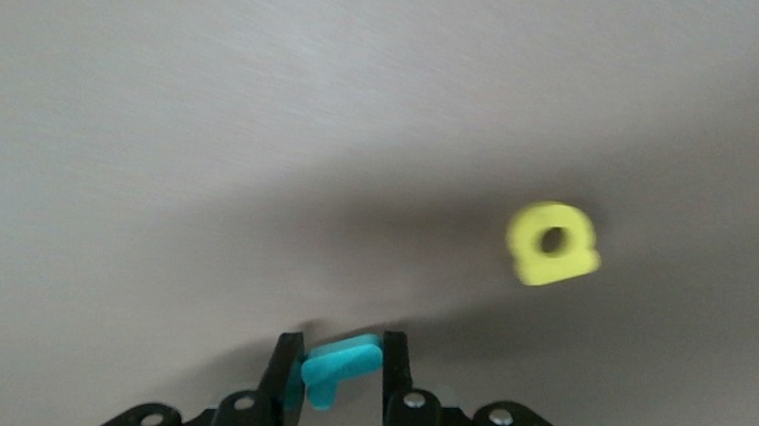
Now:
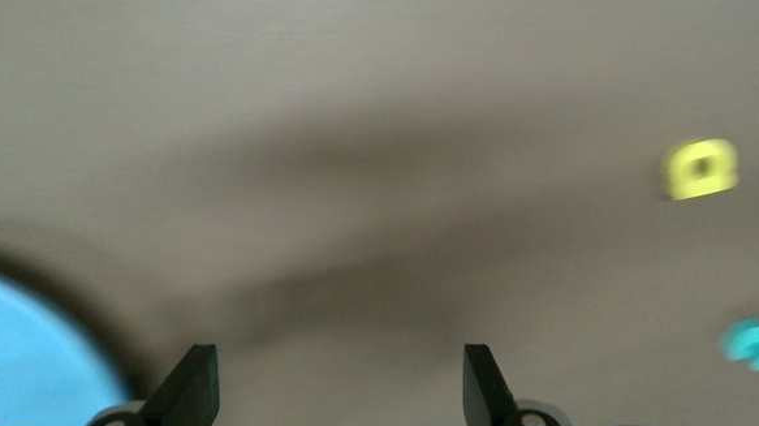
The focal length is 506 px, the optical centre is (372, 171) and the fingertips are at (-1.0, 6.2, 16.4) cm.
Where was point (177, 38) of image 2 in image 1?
out of view
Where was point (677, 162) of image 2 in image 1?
[523, 231]
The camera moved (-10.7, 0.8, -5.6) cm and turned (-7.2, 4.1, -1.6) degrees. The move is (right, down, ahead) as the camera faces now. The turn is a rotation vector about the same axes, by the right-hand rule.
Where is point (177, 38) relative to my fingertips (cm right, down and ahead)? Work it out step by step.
Match in image 1: out of view, so can't triangulate
Depth by eye: about 20.3 cm
Right of the camera = (x - centre x) * depth / focal length = (177 - 372) * 20.3 / 506 = -7.8 cm
Down from the camera = (y - centre y) * depth / focal length = (38 - 171) * 20.3 / 506 = -5.3 cm
From the fingertips = (right, down, depth) - fingertips = (-7.8, -5.3, 20.3) - (-1.0, 6.2, 16.4) = (-6.8, -11.5, 3.9) cm
Is that point where the fingertips would close? no
